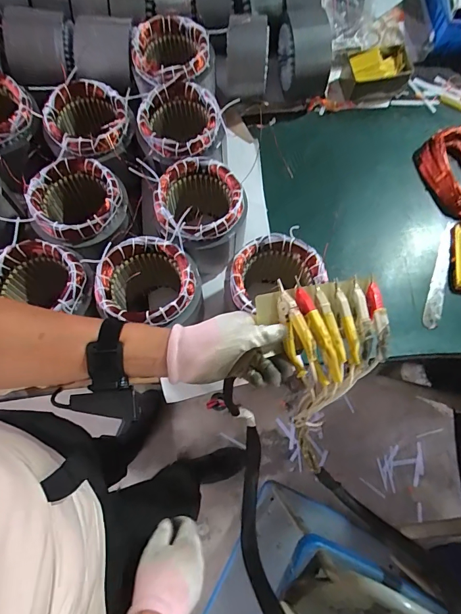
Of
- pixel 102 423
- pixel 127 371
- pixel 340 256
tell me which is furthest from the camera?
pixel 102 423

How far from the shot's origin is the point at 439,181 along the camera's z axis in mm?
772

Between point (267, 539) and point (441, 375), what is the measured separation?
33.08 inches

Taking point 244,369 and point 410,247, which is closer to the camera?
point 244,369

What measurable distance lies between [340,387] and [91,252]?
429 millimetres

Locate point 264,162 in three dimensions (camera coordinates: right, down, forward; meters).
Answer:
(0.071, -0.307, 0.782)

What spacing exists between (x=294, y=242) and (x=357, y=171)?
1.212ft

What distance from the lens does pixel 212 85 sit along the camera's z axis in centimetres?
74.6

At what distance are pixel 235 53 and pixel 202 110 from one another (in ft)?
0.743

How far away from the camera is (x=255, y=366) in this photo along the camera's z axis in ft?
1.463

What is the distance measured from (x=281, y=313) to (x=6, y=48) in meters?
0.811

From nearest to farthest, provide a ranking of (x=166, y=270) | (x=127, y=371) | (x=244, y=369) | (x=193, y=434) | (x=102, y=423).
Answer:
(x=127, y=371) < (x=244, y=369) < (x=166, y=270) < (x=102, y=423) < (x=193, y=434)

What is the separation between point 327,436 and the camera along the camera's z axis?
4.489 feet

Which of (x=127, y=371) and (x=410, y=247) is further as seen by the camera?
(x=410, y=247)

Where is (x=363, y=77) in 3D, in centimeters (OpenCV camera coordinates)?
(29.1, -50.4, 81.0)

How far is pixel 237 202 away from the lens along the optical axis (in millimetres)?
582

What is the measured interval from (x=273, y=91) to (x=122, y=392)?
2.367 feet

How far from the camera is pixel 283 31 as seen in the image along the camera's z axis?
2.461ft

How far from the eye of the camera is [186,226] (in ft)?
1.830

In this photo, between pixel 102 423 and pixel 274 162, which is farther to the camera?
pixel 102 423

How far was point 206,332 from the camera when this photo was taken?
404 mm

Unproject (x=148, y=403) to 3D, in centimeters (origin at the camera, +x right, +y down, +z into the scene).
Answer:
(-30.1, 35.3, 134.8)

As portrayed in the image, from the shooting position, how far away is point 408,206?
78.8 cm
